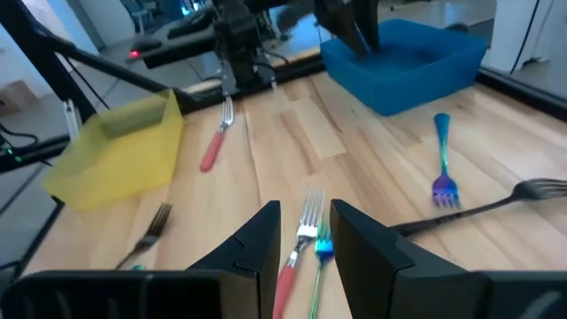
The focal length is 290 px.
### Gripper-to-dark grey fork at pixel (x=151, y=237) alignment offset, please.
17.8 cm to the left; 16.5 cm down

### Which way is the blue-handled utensil at pixel (x=446, y=190), left or right of the gripper jaws?
right

### Compute the distance along the gripper's forward axis from the finger tips to the blue-handled utensil at pixel (x=446, y=190).
18.7 cm

### Tell me whether the jaws would still fall short of the dark grey fork at pixel (x=151, y=237) once pushed 40 cm along their axis.
no

